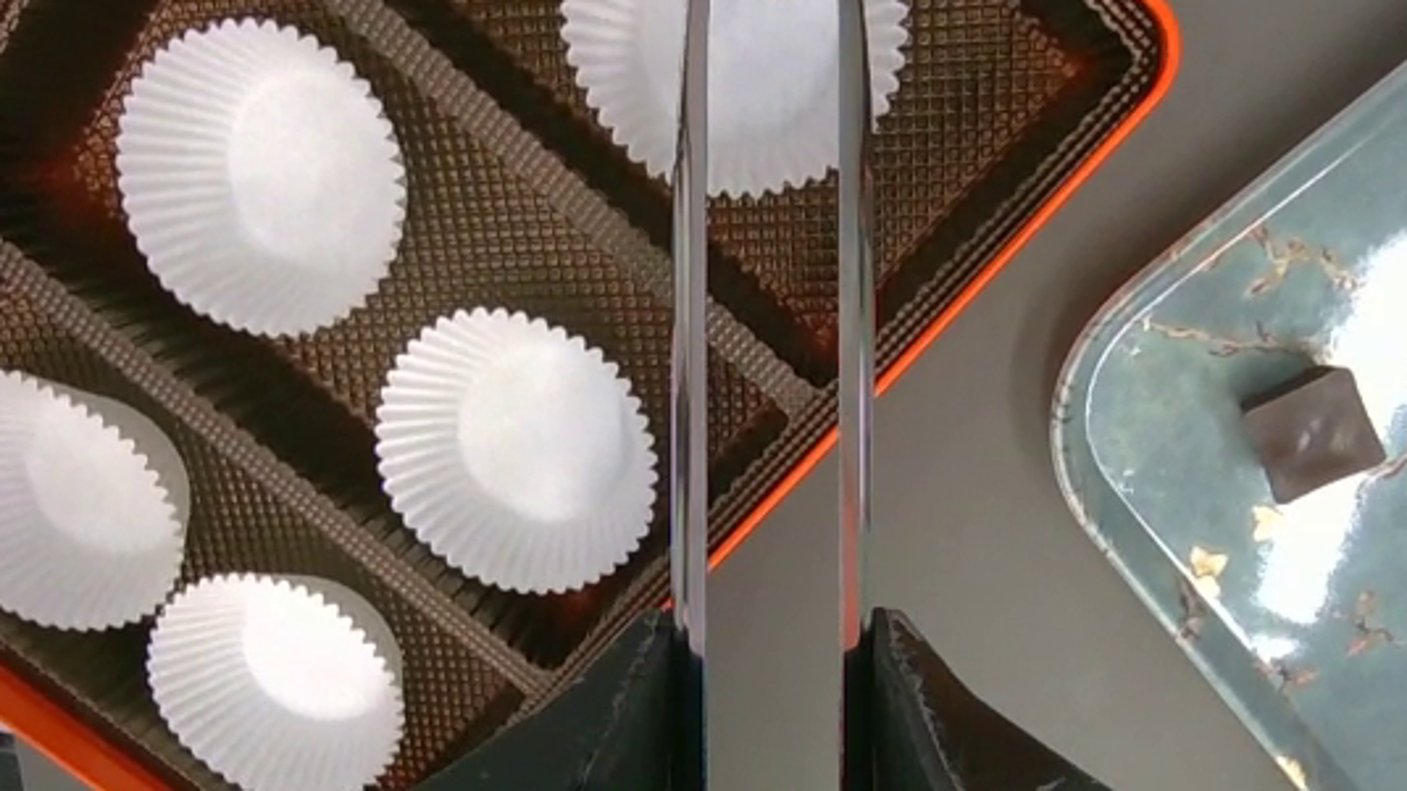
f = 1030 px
**Question:** Tapping the paper cup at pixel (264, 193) on its left edge sends it which way, away from the centre or toward the centre of the image?
**Answer:** Toward the centre.

**Question:** Measuring x from the photo's centre, increasing to the right, is the paper cup's horizontal error positive or negative?
**Answer:** Negative.

